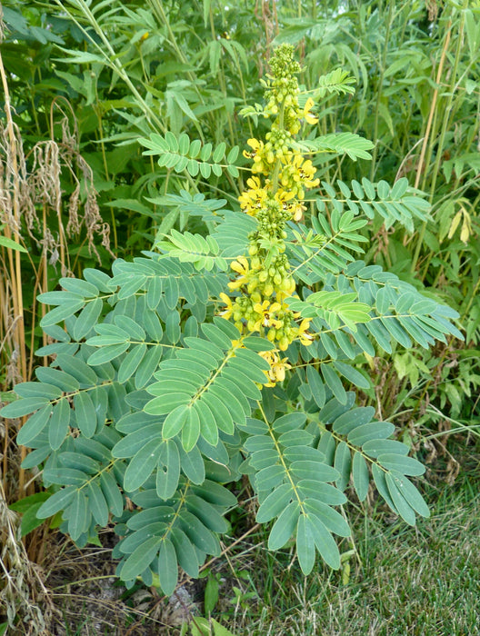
how wide would u say the green leaflet @ 305,544 is
Answer in inches. Tell me briefly.
That'd be about 0.5 in.
How long is the yellow flower cluster @ 272,219 in reality, in inches? Tell me briefly.
I'd put the yellow flower cluster @ 272,219 at 11.6 in.
How long would a straight line from the yellow flower cluster @ 272,219 to the green leaflet @ 305,544 be, in inches? Tell me briefly.
10.2 in
What is the true length of the green leaflet @ 305,544, not its size in pixels, in inches? Tell me briefly.
around 1.8 in
